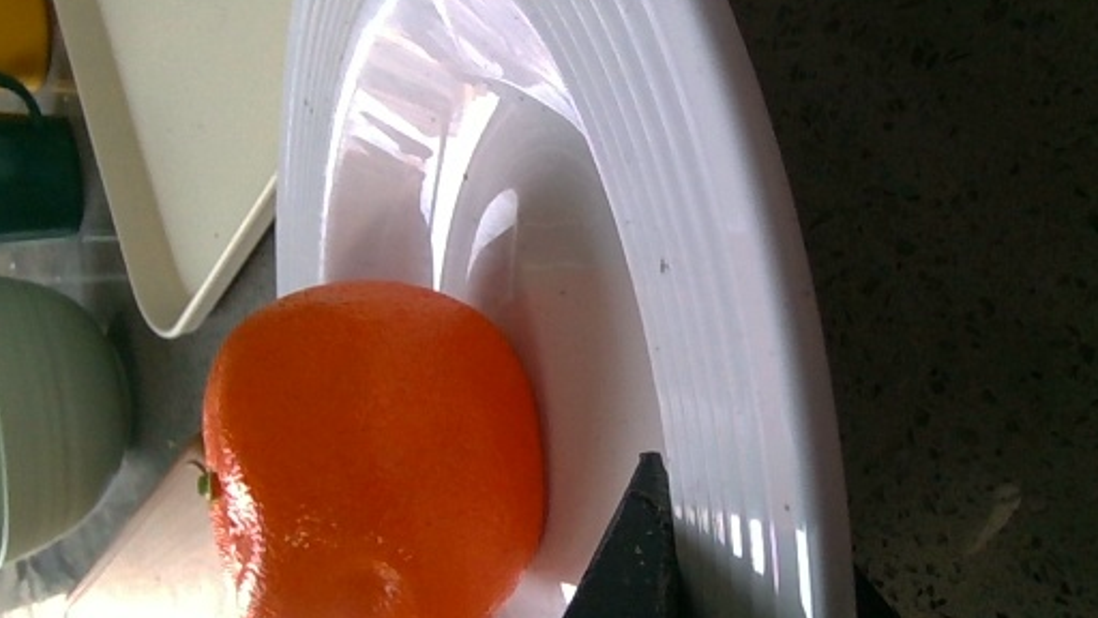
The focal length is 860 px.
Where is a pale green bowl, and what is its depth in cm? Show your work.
Pixel: (39, 374)
Edge pixels: (42, 288), (42, 546)
Span in the image = 546 − 288 = 258 px
True span ≈ 12.3 cm
Distance = focal length × true span ÷ span in the image = 860 × 12.3 ÷ 258 = 41.0 cm
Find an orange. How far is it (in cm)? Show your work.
Pixel: (374, 458)
Edge pixels: (214, 493), (542, 455)
Span in the image = √((542 − 214)² + (493 − 455)²) = 330 px
True span ≈ 5.4 cm
Distance = focal length × true span ÷ span in the image = 860 × 5.4 ÷ 330 = 14.1 cm
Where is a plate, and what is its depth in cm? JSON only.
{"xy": [526, 131], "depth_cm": 15.1}
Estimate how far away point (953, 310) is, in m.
0.121
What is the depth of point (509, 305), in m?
0.161
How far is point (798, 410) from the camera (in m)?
0.061
